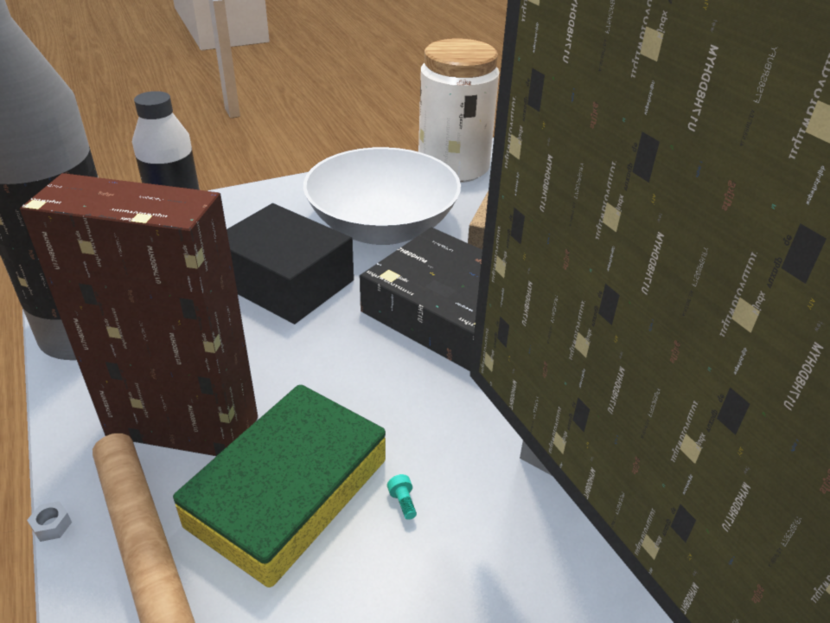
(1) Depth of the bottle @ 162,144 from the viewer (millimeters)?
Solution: The bottle @ 162,144 sits about 622 mm away.
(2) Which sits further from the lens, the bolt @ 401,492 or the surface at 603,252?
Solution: The bolt @ 401,492.
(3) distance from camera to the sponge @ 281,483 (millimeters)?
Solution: The camera is 419 mm from the sponge @ 281,483.
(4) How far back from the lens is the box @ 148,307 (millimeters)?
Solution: About 396 mm.
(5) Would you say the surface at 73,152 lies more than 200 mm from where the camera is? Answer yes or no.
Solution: Yes
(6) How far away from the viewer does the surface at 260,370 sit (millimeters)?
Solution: Close to 535 mm.
